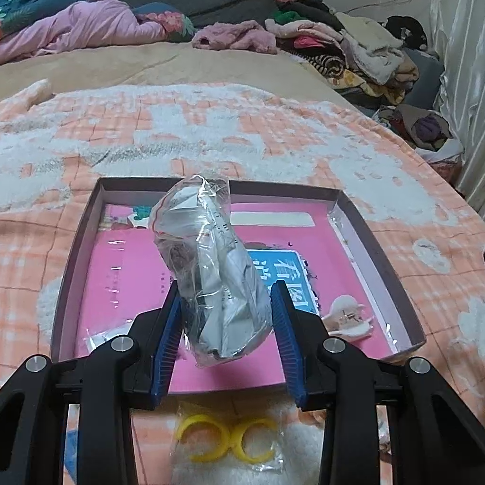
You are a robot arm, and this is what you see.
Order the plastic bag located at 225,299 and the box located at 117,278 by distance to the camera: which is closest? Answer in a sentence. The plastic bag located at 225,299 and the box located at 117,278 differ in depth, and the closer of them is the plastic bag.
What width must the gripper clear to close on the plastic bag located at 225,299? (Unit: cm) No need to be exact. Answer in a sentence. The plastic bag located at 225,299 has a width of 3 cm.
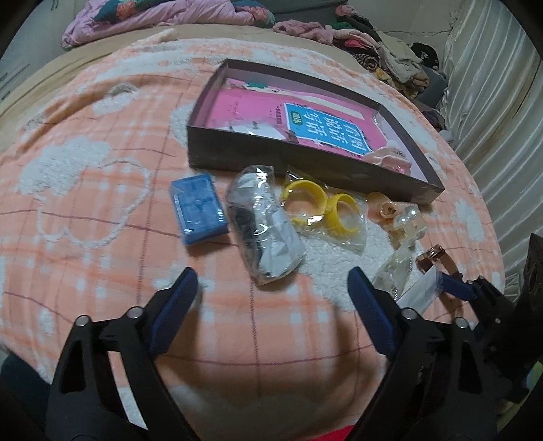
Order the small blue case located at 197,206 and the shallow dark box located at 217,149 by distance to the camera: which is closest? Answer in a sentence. The small blue case located at 197,206 and the shallow dark box located at 217,149 differ in depth, and the closer of them is the small blue case.
